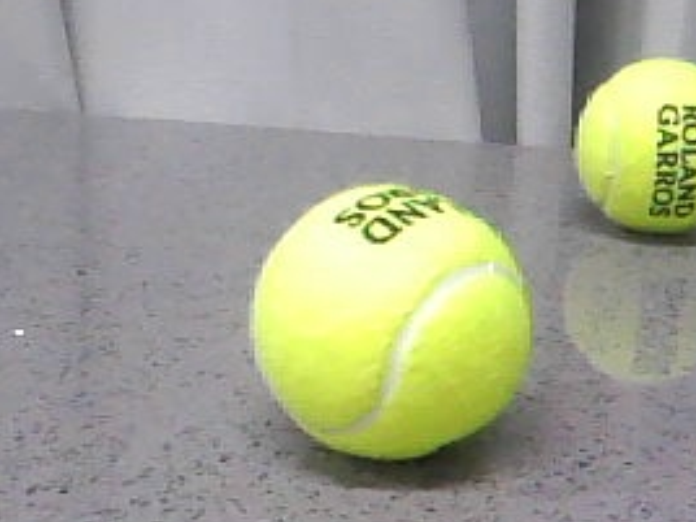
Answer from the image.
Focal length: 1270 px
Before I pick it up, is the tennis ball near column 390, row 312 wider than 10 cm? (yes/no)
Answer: No
